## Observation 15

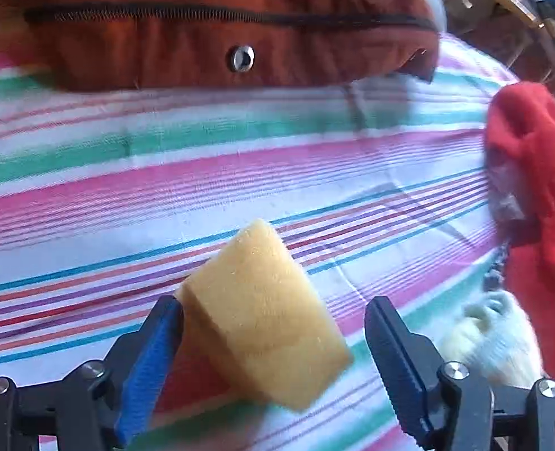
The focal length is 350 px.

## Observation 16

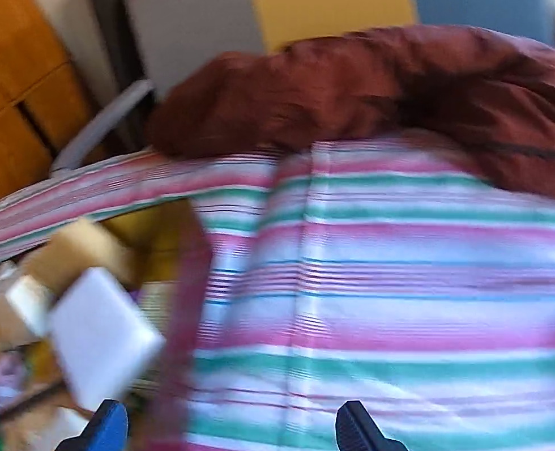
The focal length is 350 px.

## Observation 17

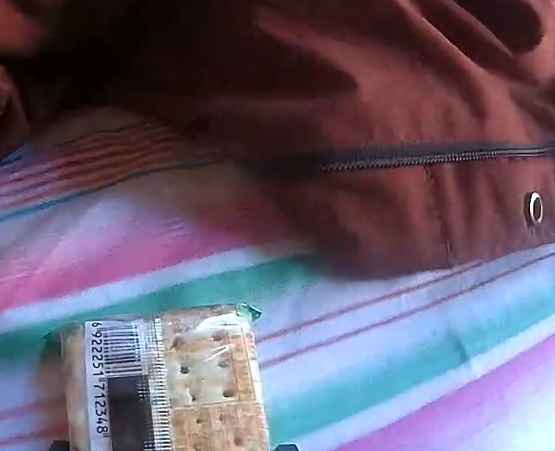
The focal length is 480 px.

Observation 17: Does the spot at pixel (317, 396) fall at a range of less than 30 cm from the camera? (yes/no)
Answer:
yes
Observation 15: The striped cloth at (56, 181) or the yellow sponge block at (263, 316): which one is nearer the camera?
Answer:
the yellow sponge block
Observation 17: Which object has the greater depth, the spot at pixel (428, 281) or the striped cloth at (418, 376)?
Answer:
the spot at pixel (428, 281)
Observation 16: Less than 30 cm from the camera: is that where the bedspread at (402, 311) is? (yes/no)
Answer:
yes
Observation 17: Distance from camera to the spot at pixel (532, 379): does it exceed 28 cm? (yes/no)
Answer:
no
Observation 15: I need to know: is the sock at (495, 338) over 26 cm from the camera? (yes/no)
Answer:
no
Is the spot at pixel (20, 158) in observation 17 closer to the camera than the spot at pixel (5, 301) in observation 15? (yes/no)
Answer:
no
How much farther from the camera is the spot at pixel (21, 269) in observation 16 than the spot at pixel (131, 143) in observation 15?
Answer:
9.7 cm
